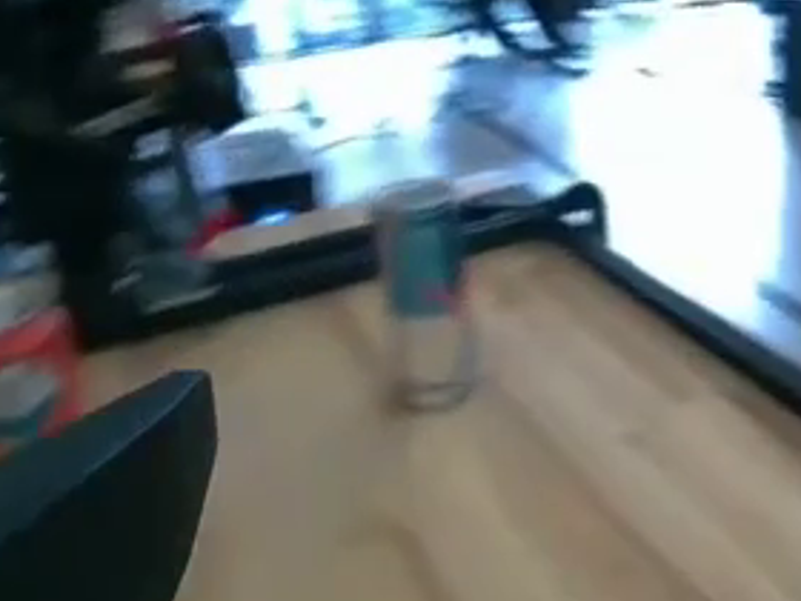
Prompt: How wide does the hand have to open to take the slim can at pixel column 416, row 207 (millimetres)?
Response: Width-wise, the slim can at pixel column 416, row 207 comes in at 47 mm.

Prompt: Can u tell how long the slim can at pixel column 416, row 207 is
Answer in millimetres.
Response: At full length, the slim can at pixel column 416, row 207 measures close to 146 mm.

